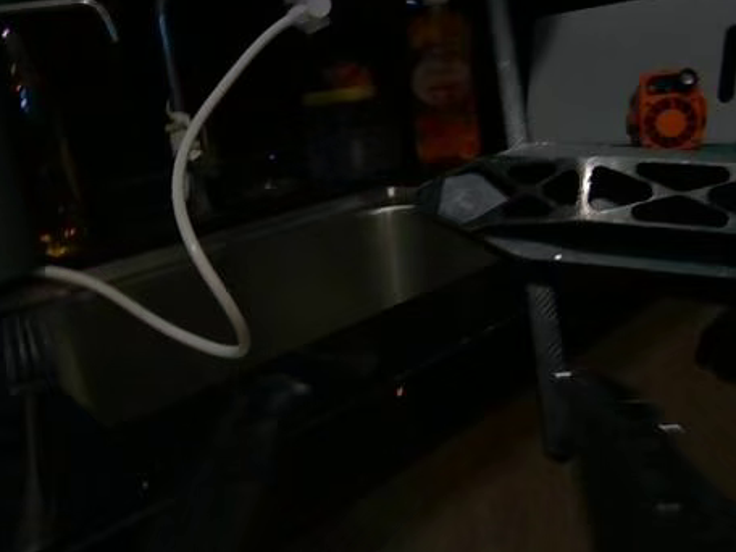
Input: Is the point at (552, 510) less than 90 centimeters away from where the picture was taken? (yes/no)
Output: yes
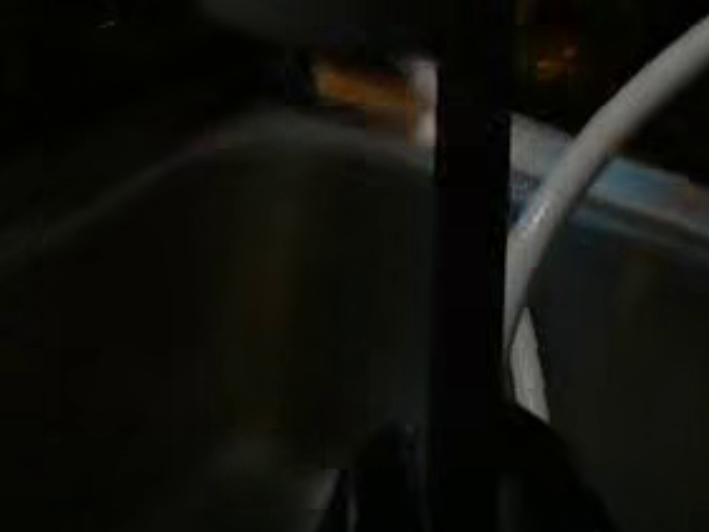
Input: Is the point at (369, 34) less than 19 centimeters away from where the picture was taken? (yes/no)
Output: no
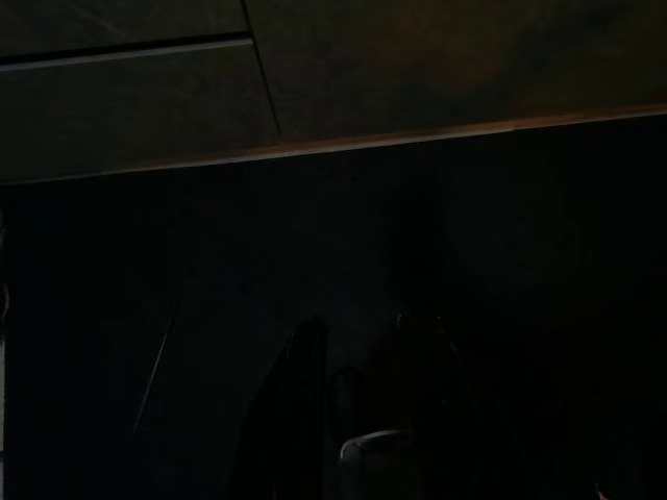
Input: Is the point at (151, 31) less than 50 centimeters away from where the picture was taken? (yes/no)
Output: yes
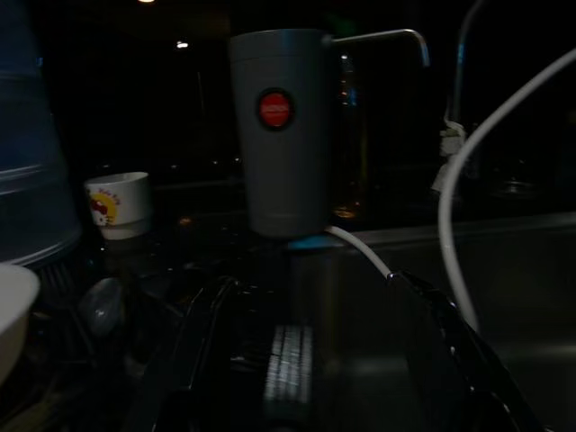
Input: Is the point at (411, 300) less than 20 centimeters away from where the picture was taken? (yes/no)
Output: yes
